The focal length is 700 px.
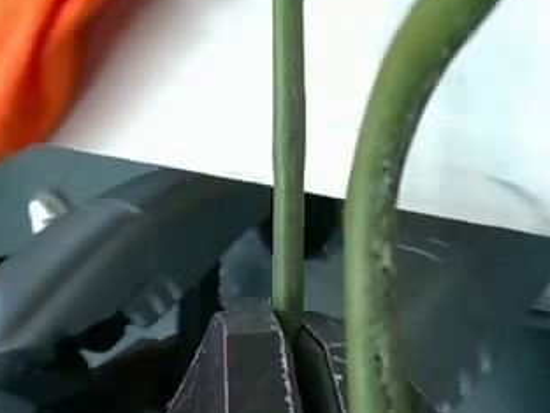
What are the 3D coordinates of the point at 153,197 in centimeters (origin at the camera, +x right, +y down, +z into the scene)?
(-9.2, -0.6, 53.0)

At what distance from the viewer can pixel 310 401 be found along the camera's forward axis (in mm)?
72

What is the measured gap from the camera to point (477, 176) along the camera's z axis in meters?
0.163

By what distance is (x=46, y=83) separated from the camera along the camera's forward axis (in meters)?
0.201

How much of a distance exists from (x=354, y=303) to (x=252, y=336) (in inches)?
0.76

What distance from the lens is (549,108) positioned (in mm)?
153

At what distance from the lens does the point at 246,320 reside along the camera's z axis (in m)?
0.079

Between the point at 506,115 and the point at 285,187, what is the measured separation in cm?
8.7

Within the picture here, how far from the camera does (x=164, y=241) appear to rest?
1.721ft

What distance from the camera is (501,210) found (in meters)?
0.160

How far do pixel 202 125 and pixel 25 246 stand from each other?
1.119ft

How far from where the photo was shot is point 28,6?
0.186 m

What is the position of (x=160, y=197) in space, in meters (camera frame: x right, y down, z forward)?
(-0.087, -0.006, 0.532)

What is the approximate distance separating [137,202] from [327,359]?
464 millimetres

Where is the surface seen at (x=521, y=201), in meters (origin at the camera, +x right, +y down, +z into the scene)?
(0.055, -0.001, 0.158)

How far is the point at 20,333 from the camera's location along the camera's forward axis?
442 mm
